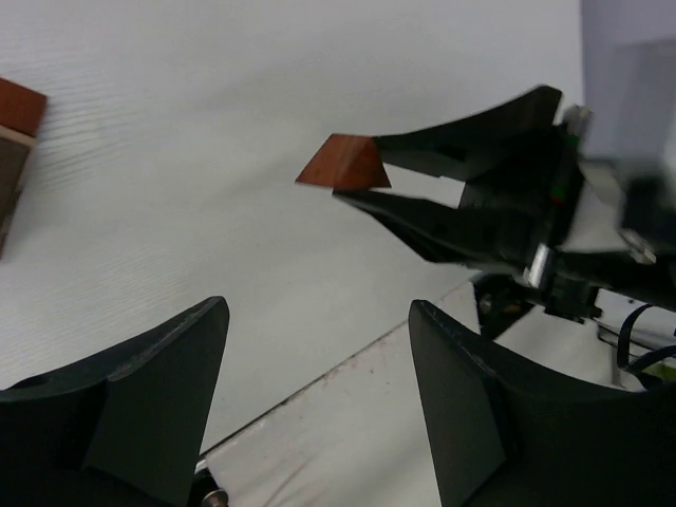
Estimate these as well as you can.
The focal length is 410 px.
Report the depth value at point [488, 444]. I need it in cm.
7.6 centimetres
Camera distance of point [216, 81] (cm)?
35.2 centimetres
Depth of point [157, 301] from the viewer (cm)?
35.7 centimetres
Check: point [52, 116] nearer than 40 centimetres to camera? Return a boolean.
True
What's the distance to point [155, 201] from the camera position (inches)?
13.5 inches
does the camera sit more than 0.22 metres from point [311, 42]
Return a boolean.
True
